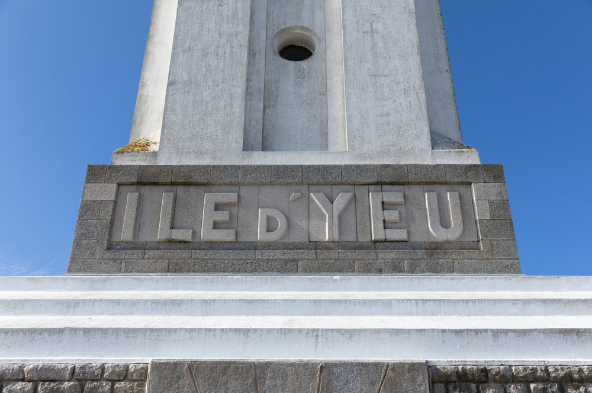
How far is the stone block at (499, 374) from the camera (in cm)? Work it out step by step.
Endpoints: (487, 373), (511, 373)
True span ≈ 25.4 cm
Span in the image = 511 - 487 = 24 px
Focal length ≈ 410 px
Depth = focal length · true span / span in the image = 410 · 25.4 / 24 = 433.9 cm
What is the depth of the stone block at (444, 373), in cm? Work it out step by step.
Endpoints: (429, 372), (456, 371)
True span ≈ 29.0 cm
Span in the image = √((456 - 429)² + (372 - 371)²) = 27 px
Depth = focal length · true span / span in the image = 410 · 29.0 / 27 = 440.4 cm
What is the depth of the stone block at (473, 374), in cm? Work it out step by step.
Endpoints: (456, 373), (486, 373)
True span ≈ 32.1 cm
Span in the image = 486 - 456 = 30 px
Depth = focal length · true span / span in the image = 410 · 32.1 / 30 = 438.7 cm
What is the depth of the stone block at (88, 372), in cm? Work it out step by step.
Endpoints: (75, 371), (101, 371)
True span ≈ 28.8 cm
Span in the image = 101 - 75 = 26 px
Depth = focal length · true span / span in the image = 410 · 28.8 / 26 = 454.2 cm
